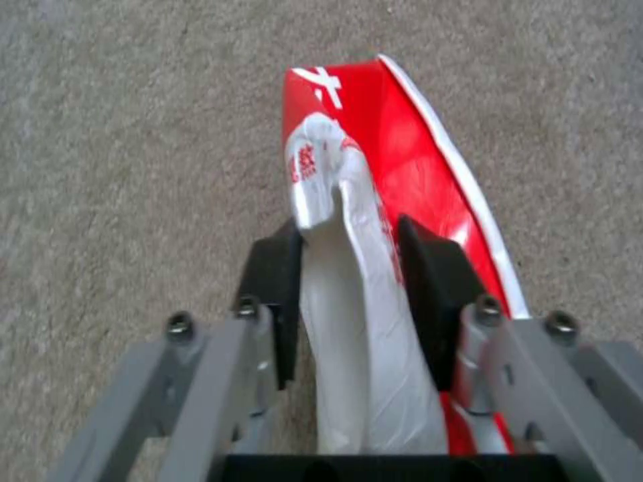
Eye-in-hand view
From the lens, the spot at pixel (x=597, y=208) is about 5 inches away.
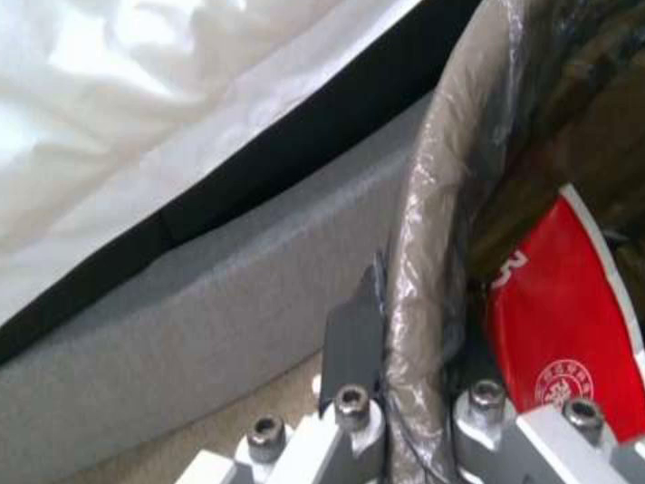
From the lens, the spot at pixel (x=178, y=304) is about 18 inches away.
